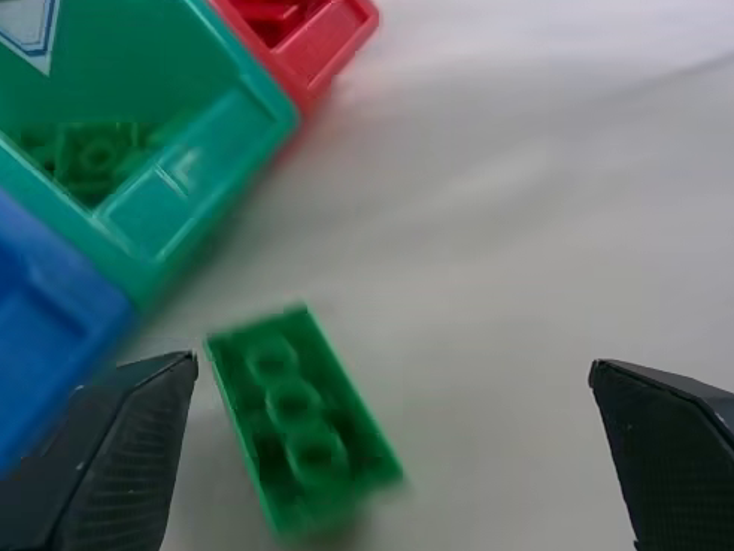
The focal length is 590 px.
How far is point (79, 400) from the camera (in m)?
0.074
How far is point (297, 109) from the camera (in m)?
0.244
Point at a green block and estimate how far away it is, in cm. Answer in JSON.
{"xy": [300, 418], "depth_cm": 14.6}
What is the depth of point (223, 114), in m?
0.218
